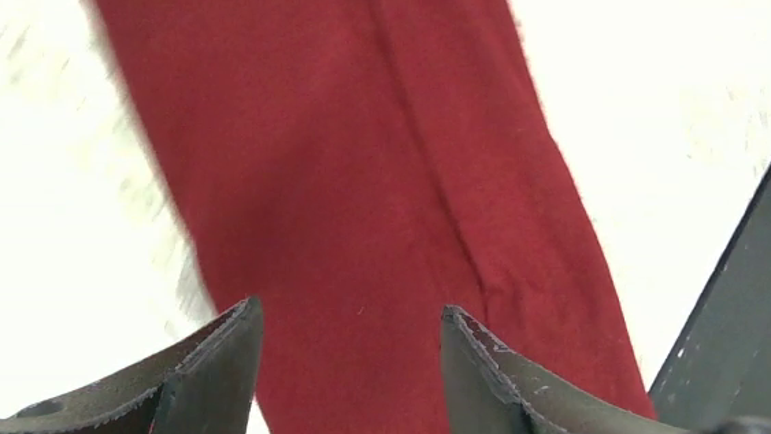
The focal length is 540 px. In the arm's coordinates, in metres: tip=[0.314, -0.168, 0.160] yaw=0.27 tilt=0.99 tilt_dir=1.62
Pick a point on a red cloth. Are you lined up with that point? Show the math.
Red cloth: at (325, 71)
Spot straight below the gripper: (273, 304)
Error right in the image ≈ 0.024 m
Error up in the image ≈ 0.129 m
Image right, in the arm's axes = (cos(yaw), sin(yaw)) = (cos(0.27), sin(0.27)) = (0.964, 0.267)
Image up, in the arm's axes = (-sin(yaw), cos(yaw)) = (-0.267, 0.964)
Move = error right × image right + error up × image up = 0.024 × (0.964, 0.267) + 0.129 × (-0.267, 0.964) = (-0.011, 0.131) m
Goal = tip + move = (0.314, -0.168) + (-0.011, 0.131) = (0.303, -0.037) m
Length of the move = √((-0.011)² + 0.131²) = 0.131 m
Lined up (within 0.02 m)? 0.131 ≥ 0.02, so no
